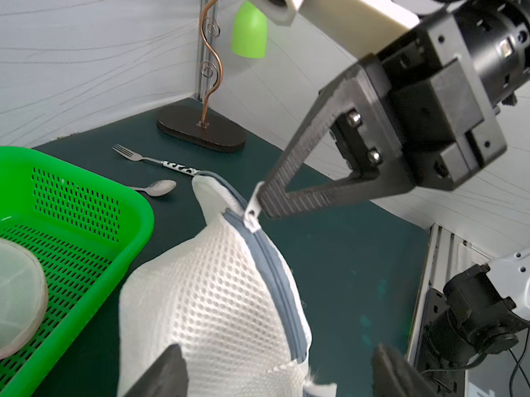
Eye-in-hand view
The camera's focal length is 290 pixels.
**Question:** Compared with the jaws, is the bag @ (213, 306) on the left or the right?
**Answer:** left

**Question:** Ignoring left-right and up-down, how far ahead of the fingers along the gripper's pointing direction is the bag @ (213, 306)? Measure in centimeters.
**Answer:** about 3.8 centimeters

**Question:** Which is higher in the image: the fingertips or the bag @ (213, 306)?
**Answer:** the bag @ (213, 306)

